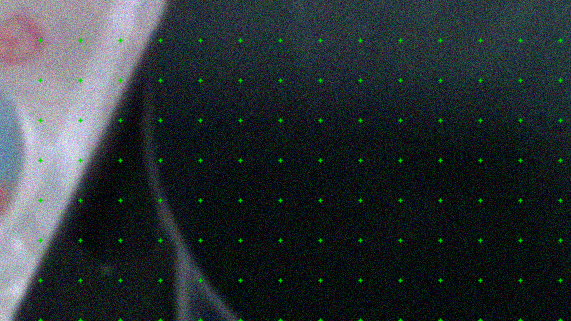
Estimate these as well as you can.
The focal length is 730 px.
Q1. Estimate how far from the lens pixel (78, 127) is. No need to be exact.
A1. 23 centimeters

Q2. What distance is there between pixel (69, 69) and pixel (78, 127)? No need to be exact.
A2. 2 centimeters

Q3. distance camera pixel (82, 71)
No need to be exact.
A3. 23 centimeters

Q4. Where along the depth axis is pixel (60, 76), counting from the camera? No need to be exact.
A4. 23 centimeters

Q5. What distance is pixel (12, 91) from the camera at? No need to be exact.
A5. 23 centimeters

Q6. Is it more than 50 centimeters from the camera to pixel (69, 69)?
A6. no

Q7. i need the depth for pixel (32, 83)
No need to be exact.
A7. 23 centimeters

